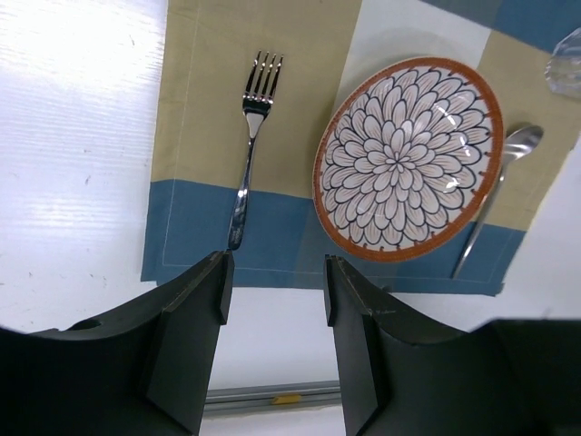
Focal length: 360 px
How far off is the spoon at pixel (523, 141) from whoever took this picture? Report lengths in inches. Leave out the unit. 15.5
How wide must the gripper open to fit around the flower-patterned plate at pixel (410, 152)? Report lengths in inches. Leave out the unit. 7.9
For this photo, is the fork at pixel (257, 104) or the flower-patterned plate at pixel (410, 152) closer to the camera? fork
Estimate, in the real 3D scene, the distance from the flower-patterned plate at pixel (410, 152) to the spoon at pixel (523, 141). Report lengths in inches. Leave out the unit. 5.4
